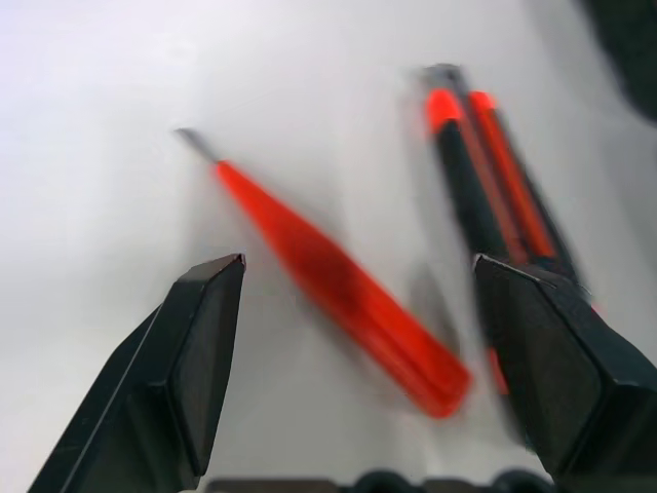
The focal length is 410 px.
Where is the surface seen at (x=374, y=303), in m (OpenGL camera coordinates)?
(0.013, -0.016, -0.121)

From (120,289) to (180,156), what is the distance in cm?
4.6

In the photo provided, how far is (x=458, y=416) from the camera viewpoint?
0.116 meters

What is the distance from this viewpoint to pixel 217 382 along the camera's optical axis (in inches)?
3.06

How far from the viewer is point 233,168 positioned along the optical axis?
130 millimetres

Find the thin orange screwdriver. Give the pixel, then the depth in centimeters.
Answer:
(334,277), 12.1 centimeters

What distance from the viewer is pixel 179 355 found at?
63 millimetres

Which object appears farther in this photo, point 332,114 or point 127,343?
point 332,114

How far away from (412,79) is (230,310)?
0.129 metres

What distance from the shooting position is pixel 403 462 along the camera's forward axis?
10.8cm

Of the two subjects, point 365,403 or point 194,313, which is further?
point 365,403

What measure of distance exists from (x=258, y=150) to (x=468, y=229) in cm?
7.7

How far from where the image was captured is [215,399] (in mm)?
76

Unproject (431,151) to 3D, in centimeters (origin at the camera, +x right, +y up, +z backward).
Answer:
(3.9, 3.7, -15.7)

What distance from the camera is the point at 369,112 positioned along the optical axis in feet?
0.519

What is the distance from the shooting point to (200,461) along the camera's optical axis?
69mm

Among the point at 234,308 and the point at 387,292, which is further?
the point at 387,292
